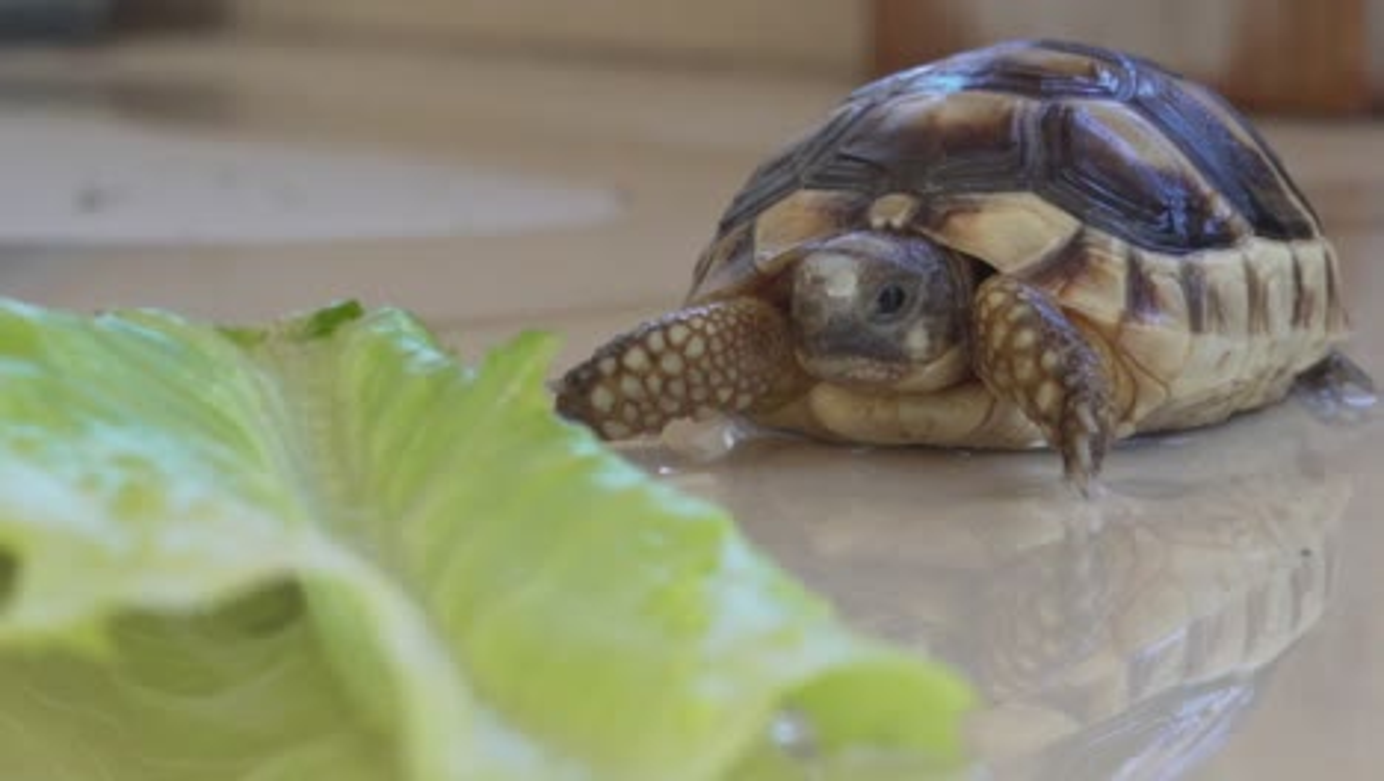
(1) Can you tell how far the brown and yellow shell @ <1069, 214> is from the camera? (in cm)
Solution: It's 46.0 cm away.
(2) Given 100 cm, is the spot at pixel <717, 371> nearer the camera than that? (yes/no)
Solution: Yes
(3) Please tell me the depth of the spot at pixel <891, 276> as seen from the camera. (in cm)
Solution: Maybe 45.7 cm.
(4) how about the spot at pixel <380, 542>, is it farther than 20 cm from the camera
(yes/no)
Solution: Yes
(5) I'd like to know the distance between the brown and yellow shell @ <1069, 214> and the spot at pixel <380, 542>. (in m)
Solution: That's roughly 0.151 m.
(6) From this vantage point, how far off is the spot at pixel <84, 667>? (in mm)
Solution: About 329 mm.
